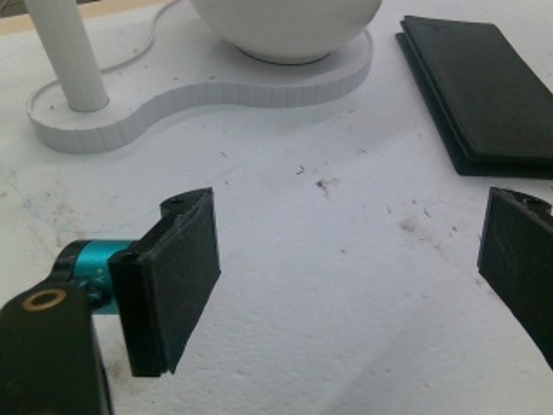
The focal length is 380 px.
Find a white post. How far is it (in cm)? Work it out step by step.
Pixel: (85, 95)
Endpoints: (51, 59), (89, 43)
Size in the image = √((89 - 51)² + (59 - 43)²) = 41 px
Physical size ≈ 2.0 cm
Depth = focal length × physical size / size in the image = 380 × 2.0 / 41 = 18.5 cm
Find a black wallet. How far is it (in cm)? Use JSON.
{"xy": [514, 135], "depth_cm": 22.9}
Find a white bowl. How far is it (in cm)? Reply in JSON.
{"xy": [287, 31], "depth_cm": 22.1}
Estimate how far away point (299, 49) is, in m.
0.23
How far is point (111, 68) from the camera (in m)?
0.23
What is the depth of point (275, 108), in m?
0.25
